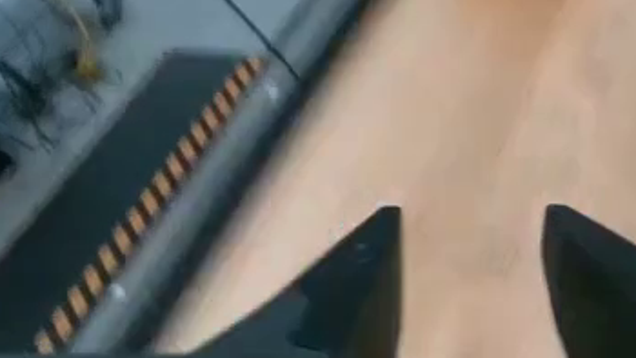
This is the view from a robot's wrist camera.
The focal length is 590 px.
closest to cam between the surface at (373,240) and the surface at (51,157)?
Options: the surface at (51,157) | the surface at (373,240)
the surface at (373,240)
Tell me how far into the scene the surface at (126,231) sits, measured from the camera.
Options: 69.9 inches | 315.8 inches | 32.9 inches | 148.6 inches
69.9 inches
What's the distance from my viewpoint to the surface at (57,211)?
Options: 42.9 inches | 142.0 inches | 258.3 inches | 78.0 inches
78.0 inches
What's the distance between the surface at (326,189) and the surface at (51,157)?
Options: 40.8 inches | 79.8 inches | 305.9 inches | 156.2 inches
79.8 inches
